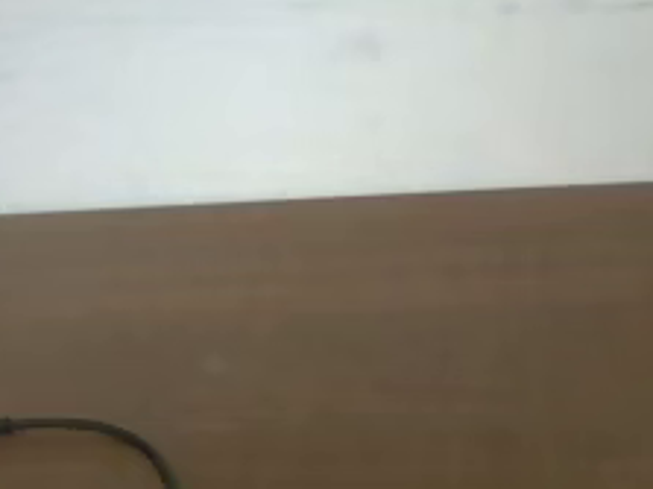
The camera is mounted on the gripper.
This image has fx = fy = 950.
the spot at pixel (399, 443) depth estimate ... 39.3 cm.
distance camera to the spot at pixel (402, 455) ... 38.6 cm.
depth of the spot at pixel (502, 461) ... 37.3 cm.
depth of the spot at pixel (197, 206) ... 65.5 cm.
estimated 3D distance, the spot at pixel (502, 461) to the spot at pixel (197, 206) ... 34.0 cm.
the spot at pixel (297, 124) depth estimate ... 62.5 cm.
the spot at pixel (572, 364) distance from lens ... 42.5 cm.
